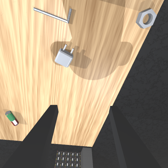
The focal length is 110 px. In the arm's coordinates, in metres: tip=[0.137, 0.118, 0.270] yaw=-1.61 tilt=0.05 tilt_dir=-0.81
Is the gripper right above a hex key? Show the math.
Hex key: at (54, 16)
Where the gripper would land: (81, 52)
Offset right in the picture ≈ -0.059 m
Offset up in the picture ≈ 0.080 m
Picture right, in the arm's axes = (cos(yaw), sin(yaw)) = (cos(-1.61), sin(-1.61)) = (-0.039, -0.999)
Picture up, in the arm's axes = (-sin(yaw), cos(yaw)) = (0.999, -0.039)
Move = offset right * picture right + offset up * picture up = -0.059 * (-0.039, -0.999) + 0.080 * (0.999, -0.039) = (0.082, 0.056) m
Goal = tip + move = (0.137, 0.118) + (0.082, 0.056) = (0.219, 0.174) m
Length of the move = sqrt(0.082^2 + 0.056^2) = 0.099 m
Lined up (within 0.02 m)? 0.099 >= 0.02, so no
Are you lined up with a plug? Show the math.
Plug: at (64, 57)
Where the gripper would land: (81, 52)
Offset right in the picture ≈ -0.043 m
Offset up in the picture ≈ -0.004 m
Picture right, in the arm's axes = (cos(yaw), sin(yaw)) = (cos(-1.61), sin(-1.61)) = (-0.039, -0.999)
Picture up, in the arm's axes = (-sin(yaw), cos(yaw)) = (0.999, -0.039)
Move = offset right * picture right + offset up * picture up = -0.043 * (-0.039, -0.999) + (-0.004) * (0.999, -0.039) = (-0.002, 0.043) m
Goal = tip + move = (0.137, 0.118) + (-0.002, 0.043) = (0.135, 0.161) m
Length of the move = sqrt((-0.002)^2 + 0.043^2) = 0.043 m
Lined up (within 0.02 m)? 0.043 >= 0.02, so no
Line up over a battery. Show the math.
Battery: at (11, 118)
Where the gripper would land: (81, 52)
Offset right in the picture ≈ -0.254 m
Offset up in the picture ≈ -0.235 m
Picture right, in the arm's axes = (cos(yaw), sin(yaw)) = (cos(-1.61), sin(-1.61)) = (-0.039, -0.999)
Picture up, in the arm's axes = (-sin(yaw), cos(yaw)) = (0.999, -0.039)
Move = offset right * picture right + offset up * picture up = -0.254 * (-0.039, -0.999) + (-0.235) * (0.999, -0.039) = (-0.225, 0.263) m
Goal = tip + move = (0.137, 0.118) + (-0.225, 0.263) = (-0.088, 0.381) m
Length of the move = sqrt((-0.225)^2 + 0.263^2) = 0.346 m
Lined up before the move (within 0.02 m)? 0.346 >= 0.02, so no
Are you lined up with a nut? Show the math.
Nut: at (150, 20)
Where the gripper would land: (81, 52)
Offset right in the picture ≈ 0.149 m
Offset up in the picture ≈ 0.075 m
Picture right, in the arm's axes = (cos(yaw), sin(yaw)) = (cos(-1.61), sin(-1.61)) = (-0.039, -0.999)
Picture up, in the arm's axes = (-sin(yaw), cos(yaw)) = (0.999, -0.039)
Move = offset right * picture right + offset up * picture up = 0.149 * (-0.039, -0.999) + 0.075 * (0.999, -0.039) = (0.069, -0.152) m
Goal = tip + move = (0.137, 0.118) + (0.069, -0.152) = (0.206, -0.034) m
Length of the move = sqrt(0.069^2 + (-0.152)^2) = 0.167 m
Lined up (within 0.02 m)? 0.167 >= 0.02, so no
